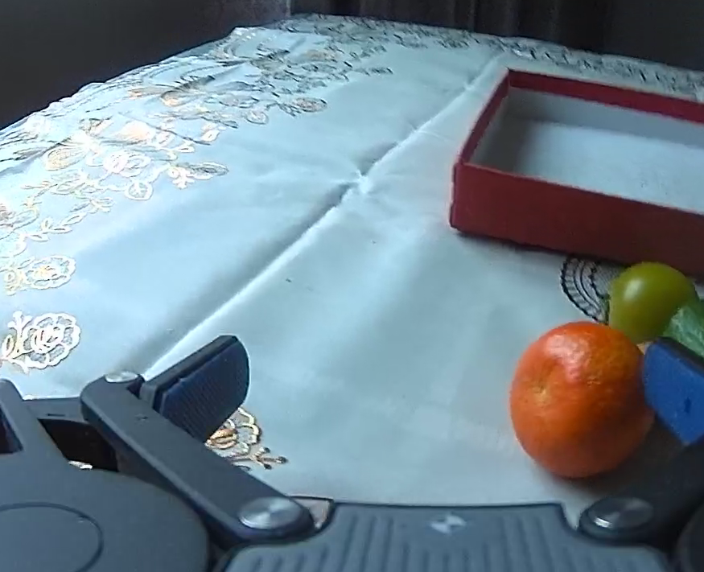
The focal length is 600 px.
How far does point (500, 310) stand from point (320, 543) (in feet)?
0.603

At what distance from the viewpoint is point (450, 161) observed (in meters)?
0.346

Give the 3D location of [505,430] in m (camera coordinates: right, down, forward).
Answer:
(0.047, 0.047, 0.183)

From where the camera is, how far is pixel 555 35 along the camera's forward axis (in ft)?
3.796

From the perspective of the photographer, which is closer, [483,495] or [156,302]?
[483,495]

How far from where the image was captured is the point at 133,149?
1.171 ft

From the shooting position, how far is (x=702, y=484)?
0.211 ft

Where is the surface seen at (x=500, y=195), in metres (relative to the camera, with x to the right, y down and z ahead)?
(0.065, -0.039, 0.257)

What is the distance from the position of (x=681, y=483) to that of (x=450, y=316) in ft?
0.548

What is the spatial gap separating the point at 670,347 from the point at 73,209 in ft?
0.925

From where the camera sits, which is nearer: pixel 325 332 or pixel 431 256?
pixel 325 332

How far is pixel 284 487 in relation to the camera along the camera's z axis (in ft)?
0.533

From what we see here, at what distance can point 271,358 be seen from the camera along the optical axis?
0.689ft

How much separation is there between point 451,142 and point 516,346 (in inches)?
7.49

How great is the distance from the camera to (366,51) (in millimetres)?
549

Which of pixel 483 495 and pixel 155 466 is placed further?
pixel 483 495

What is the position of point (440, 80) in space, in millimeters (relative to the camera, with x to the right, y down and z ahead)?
(73, -174, 485)

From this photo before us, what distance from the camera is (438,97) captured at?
17.55 inches

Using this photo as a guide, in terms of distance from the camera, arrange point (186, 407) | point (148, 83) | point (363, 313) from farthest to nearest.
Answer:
point (148, 83) > point (363, 313) > point (186, 407)

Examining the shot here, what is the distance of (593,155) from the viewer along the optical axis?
1.162 feet

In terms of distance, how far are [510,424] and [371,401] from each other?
0.148 feet

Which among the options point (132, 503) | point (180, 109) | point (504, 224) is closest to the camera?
point (132, 503)

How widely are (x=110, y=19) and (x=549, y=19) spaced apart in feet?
2.869
